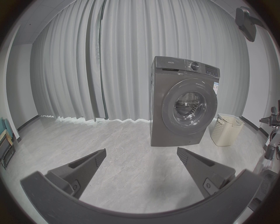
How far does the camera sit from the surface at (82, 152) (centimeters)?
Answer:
Approximately 66.5 centimeters.
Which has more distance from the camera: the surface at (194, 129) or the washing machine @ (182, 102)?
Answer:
It would be the washing machine @ (182, 102).
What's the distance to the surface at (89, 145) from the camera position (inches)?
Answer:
30.5 inches from the camera.
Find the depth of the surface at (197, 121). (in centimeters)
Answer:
Roughly 56.3 centimeters from the viewpoint.
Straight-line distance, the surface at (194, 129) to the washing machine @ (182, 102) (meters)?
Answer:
Just about 0.276 meters.
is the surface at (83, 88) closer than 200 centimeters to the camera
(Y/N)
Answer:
Y
